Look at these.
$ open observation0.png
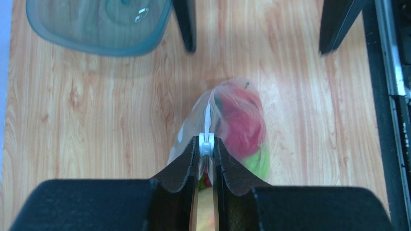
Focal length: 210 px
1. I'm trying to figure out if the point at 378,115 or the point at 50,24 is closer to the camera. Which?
point at 378,115
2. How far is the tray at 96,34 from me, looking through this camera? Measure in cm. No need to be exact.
42
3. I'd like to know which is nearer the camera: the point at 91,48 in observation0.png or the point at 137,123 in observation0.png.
point at 91,48 in observation0.png
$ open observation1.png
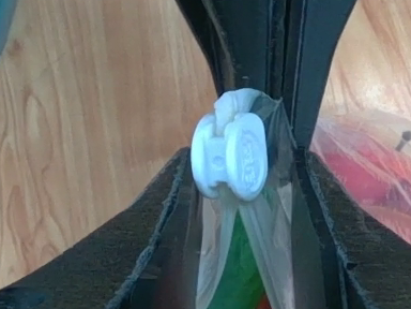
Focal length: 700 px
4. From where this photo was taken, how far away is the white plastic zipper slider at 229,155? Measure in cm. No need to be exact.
12
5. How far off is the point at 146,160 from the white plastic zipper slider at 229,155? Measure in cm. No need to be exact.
27
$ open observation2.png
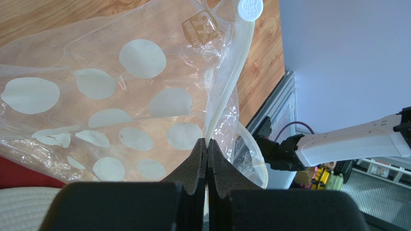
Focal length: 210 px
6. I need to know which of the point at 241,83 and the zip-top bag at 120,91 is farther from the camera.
point at 241,83
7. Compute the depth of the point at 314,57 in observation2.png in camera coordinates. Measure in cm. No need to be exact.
64
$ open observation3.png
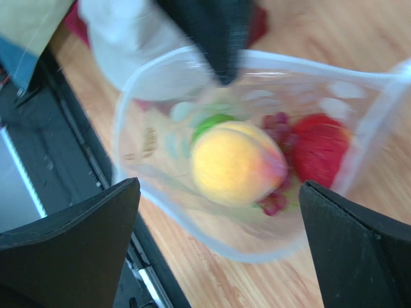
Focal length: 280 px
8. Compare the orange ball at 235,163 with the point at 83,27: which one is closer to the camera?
orange ball at 235,163
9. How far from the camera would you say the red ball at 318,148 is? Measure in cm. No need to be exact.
25
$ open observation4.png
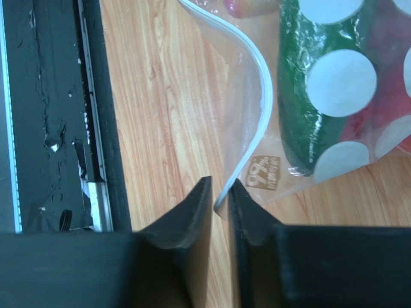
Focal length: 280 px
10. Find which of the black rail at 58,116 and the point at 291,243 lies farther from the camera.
black rail at 58,116
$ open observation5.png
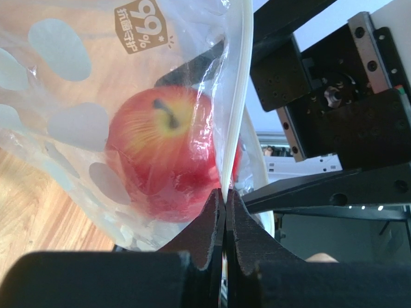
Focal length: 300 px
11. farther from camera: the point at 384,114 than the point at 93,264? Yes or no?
yes
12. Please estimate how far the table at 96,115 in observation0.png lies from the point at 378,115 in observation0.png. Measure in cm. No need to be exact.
51
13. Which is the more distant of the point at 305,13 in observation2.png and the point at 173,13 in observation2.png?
point at 305,13 in observation2.png
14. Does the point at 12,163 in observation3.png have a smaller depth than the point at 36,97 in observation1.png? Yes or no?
no
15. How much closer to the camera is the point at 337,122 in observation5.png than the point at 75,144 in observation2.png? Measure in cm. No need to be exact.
6
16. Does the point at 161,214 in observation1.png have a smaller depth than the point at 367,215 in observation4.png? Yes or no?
yes
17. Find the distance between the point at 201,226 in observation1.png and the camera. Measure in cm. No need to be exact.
14
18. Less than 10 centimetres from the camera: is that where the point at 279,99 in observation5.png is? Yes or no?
no
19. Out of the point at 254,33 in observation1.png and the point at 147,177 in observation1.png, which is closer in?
point at 254,33 in observation1.png
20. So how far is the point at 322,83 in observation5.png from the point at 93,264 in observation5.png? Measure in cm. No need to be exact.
19
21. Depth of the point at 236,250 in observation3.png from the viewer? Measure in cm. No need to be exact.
41
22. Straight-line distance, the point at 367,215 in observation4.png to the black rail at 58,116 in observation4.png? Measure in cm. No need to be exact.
37
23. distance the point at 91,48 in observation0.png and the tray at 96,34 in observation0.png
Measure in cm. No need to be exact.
12
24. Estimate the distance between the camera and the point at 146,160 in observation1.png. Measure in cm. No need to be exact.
39
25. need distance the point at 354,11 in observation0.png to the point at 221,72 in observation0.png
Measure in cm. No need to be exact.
28
